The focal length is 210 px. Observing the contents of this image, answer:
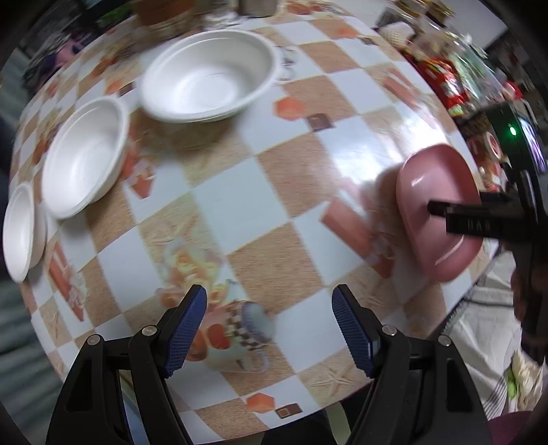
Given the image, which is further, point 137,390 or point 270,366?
point 270,366

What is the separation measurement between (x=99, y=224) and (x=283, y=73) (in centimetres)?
29.3

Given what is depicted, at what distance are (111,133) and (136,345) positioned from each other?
273 mm

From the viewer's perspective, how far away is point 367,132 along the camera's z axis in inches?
8.31

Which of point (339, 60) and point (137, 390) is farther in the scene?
point (339, 60)

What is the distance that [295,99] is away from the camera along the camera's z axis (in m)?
0.210

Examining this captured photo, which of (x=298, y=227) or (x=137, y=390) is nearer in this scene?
(x=137, y=390)

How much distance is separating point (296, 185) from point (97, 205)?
23.5 cm

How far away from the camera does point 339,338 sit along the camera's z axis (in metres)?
0.197

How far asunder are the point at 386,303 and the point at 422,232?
0.094m

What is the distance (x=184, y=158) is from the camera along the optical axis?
199 mm

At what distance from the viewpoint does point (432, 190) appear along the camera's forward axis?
0.680ft

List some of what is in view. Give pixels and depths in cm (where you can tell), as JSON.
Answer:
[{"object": "large bowl", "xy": [209, 75], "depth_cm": 20.5}, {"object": "small bowl", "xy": [22, 229]}]

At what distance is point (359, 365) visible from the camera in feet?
0.213

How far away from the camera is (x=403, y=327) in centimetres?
20.1

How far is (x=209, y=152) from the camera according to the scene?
201 millimetres

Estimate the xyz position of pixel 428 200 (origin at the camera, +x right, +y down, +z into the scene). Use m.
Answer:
(0.192, -0.039, 0.202)

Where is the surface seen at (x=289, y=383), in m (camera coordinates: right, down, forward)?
(0.022, 0.166, 0.191)
